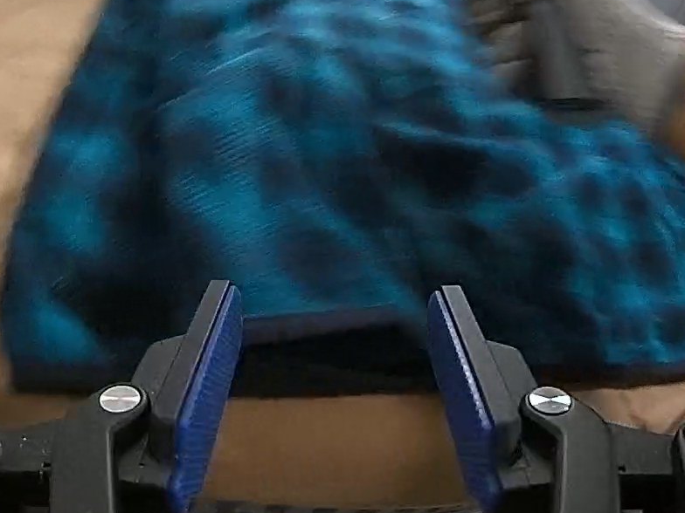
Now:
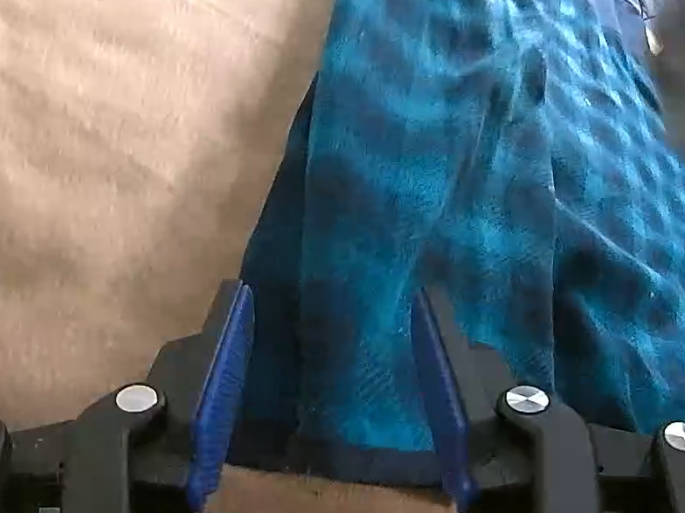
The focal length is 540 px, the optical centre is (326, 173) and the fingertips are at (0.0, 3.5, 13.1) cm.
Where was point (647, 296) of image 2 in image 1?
[486, 168]
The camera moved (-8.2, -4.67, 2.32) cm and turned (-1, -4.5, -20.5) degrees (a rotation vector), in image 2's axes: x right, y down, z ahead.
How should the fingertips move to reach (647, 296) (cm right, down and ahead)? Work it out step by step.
Match in image 1: (486, 168)
Lens distortion: too large to triangulate
Estimated depth ≈ 28.2 cm
Right of the camera ≈ 19.7 cm
Down from the camera ≈ 7.6 cm
Offset = (right, down, depth) - fingertips = (19.7, 7.6, 28.2) - (0.0, 3.5, 13.1) = (19.7, 4.1, 15.1) cm
Between the fingers? no
